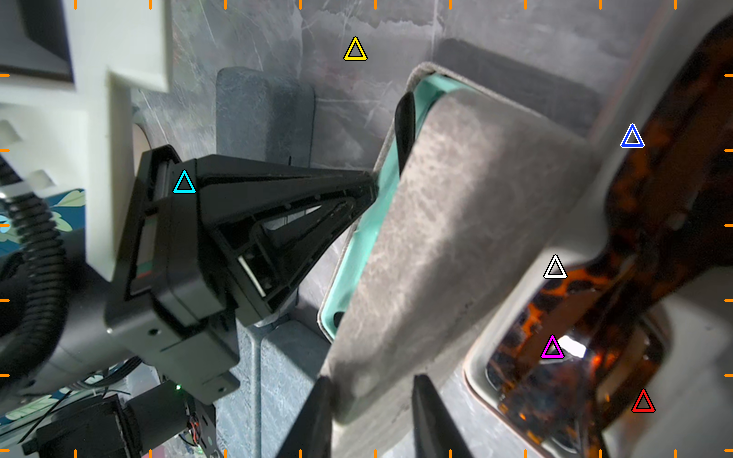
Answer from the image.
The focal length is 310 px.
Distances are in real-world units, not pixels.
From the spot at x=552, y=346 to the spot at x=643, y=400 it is 3.5 centimeters.
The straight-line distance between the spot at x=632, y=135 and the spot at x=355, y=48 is 13.2 centimeters.
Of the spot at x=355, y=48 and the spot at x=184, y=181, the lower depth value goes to the spot at x=184, y=181.
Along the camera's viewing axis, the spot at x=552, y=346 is 11.7 centimeters out.
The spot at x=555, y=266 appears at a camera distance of 12.6 centimeters.
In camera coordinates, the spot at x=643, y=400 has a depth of 11.5 centimeters.
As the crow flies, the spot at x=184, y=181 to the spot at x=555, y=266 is 15.6 centimeters.
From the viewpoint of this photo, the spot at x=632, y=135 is 10.7 centimeters away.
